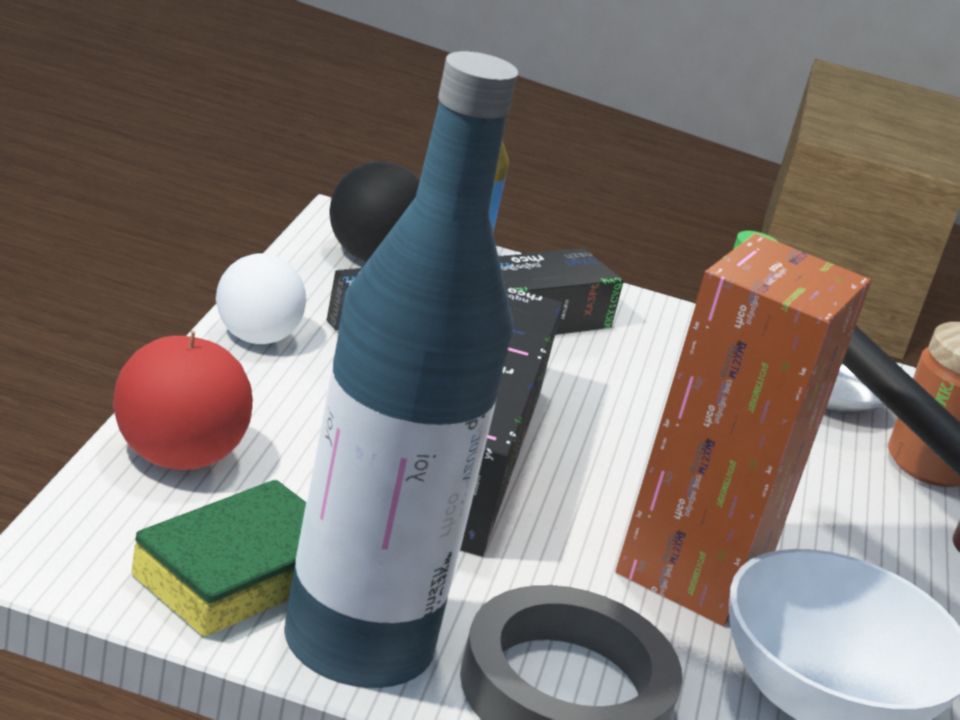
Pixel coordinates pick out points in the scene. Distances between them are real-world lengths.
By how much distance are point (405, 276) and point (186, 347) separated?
0.233 m

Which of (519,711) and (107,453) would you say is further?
(107,453)

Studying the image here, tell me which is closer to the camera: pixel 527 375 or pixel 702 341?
pixel 702 341

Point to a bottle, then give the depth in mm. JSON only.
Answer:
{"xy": [408, 407], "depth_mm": 710}

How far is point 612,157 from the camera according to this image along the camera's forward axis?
12.515 ft

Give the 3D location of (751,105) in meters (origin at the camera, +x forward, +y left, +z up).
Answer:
(3.979, -0.656, 0.615)

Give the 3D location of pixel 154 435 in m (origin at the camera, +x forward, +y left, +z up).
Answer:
(0.874, 0.173, -0.040)

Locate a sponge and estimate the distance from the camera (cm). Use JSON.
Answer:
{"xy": [224, 556], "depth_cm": 80.7}

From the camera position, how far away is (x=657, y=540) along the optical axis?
34.98 inches

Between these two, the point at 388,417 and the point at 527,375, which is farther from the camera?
the point at 527,375

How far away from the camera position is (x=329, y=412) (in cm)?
73.9

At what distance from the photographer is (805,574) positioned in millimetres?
885

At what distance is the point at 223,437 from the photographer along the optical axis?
34.84 inches

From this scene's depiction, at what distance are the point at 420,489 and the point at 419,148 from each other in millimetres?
2938

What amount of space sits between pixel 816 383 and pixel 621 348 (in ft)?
1.059

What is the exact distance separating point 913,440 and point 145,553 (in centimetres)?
51.1

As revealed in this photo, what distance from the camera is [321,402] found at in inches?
39.52

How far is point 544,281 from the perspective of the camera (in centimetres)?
112.5

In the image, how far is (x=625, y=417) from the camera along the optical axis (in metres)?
1.064
